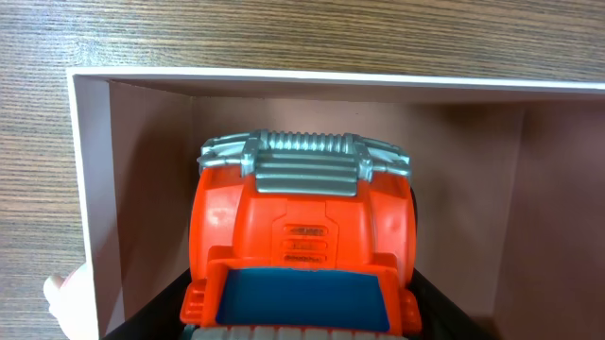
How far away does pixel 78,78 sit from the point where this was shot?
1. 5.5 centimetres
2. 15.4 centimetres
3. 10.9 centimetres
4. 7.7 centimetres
4
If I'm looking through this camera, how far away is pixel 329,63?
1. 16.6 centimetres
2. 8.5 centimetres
1
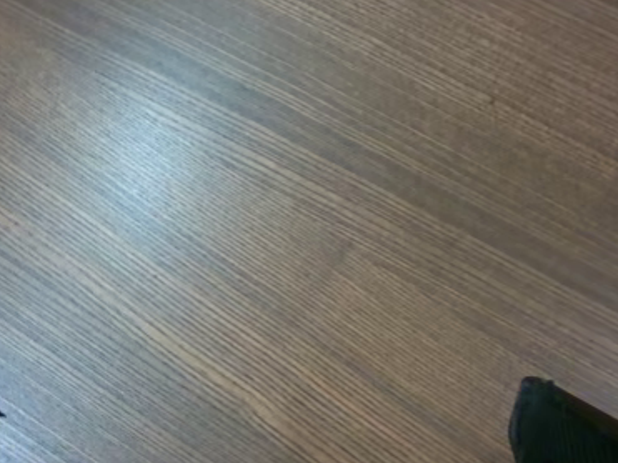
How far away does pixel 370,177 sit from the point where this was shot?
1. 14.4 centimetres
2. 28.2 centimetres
2
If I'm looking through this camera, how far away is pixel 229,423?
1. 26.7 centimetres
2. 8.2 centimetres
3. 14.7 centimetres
1
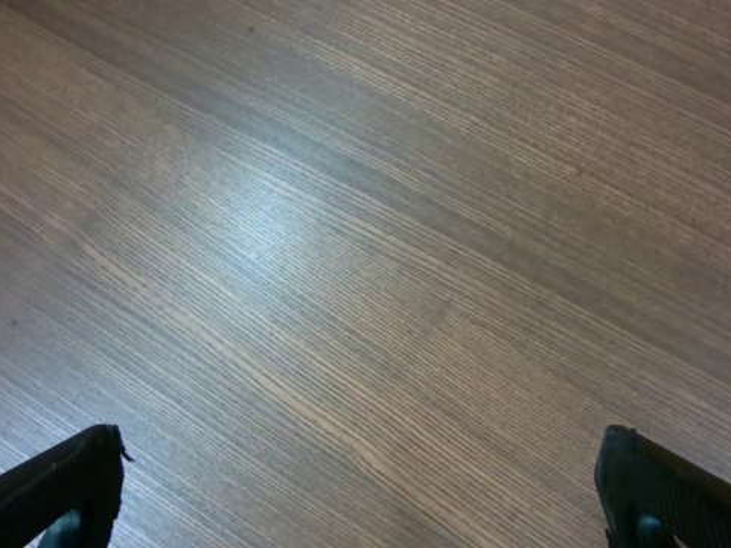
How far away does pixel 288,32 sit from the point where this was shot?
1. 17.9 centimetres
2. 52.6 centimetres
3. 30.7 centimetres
3
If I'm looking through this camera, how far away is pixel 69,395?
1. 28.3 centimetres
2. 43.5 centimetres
1
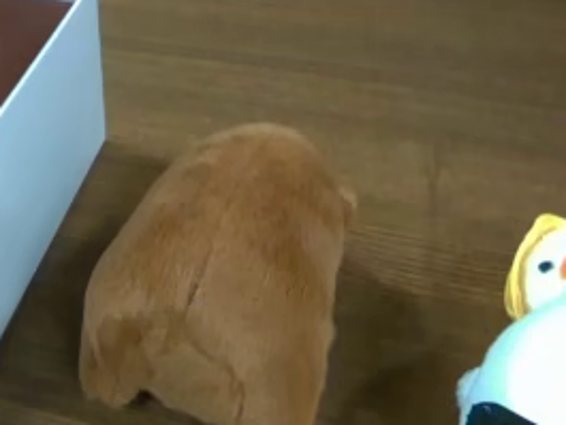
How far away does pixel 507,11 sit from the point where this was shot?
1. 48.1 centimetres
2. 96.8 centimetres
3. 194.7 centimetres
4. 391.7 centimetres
1
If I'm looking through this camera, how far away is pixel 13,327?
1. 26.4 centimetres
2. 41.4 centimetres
1
